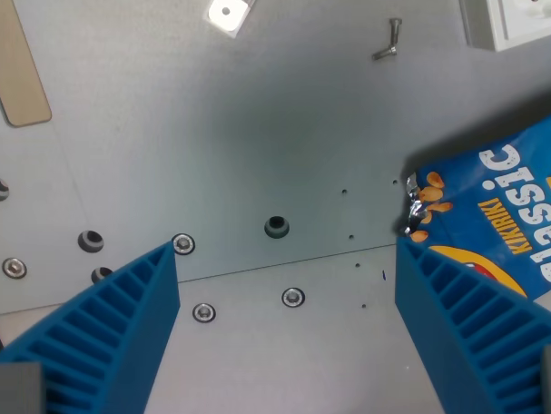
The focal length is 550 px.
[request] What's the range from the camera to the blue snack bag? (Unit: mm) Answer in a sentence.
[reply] I'd say 356 mm.
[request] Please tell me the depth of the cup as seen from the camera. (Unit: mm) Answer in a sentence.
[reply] No cup in view, so I can't say.
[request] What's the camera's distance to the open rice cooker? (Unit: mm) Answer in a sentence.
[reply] The camera can't see the open rice cooker from here.
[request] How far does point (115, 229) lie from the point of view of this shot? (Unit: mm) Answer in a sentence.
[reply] Its depth is about 398 mm.
